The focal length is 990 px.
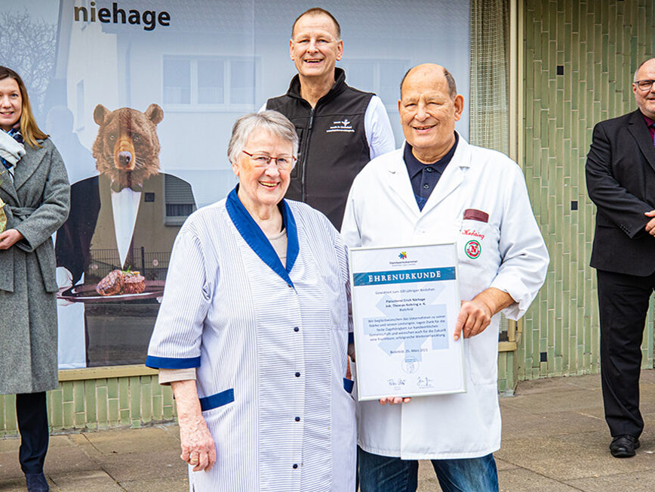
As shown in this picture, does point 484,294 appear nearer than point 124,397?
Yes

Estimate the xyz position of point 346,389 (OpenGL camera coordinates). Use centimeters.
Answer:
(6, -46, -319)

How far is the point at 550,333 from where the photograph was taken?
25.0ft

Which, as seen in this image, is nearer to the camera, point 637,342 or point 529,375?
point 637,342

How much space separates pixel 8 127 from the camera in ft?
15.7

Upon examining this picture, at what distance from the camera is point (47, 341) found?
4.81 meters

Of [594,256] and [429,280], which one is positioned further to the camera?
[594,256]

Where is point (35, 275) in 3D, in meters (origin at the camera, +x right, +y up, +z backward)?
(-1.43, -0.14, -4.79)

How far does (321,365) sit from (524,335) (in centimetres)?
472

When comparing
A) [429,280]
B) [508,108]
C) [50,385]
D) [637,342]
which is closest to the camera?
[429,280]

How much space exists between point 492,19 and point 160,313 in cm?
481

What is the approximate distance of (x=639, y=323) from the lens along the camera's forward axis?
18.5ft

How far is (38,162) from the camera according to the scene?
4.81m

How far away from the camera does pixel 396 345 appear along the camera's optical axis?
10.5ft

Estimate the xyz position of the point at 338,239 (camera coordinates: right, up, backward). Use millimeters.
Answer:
(36, 23, -3310)

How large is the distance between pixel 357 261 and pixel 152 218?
11.0ft

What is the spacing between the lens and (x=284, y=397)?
2.97 meters

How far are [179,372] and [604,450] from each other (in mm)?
3544

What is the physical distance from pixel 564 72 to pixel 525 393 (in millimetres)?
2387

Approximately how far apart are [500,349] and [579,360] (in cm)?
100

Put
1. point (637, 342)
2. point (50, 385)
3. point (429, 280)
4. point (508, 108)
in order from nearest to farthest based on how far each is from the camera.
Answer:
point (429, 280) < point (50, 385) < point (637, 342) < point (508, 108)

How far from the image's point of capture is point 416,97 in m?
3.45

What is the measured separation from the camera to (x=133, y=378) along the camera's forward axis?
6.25m
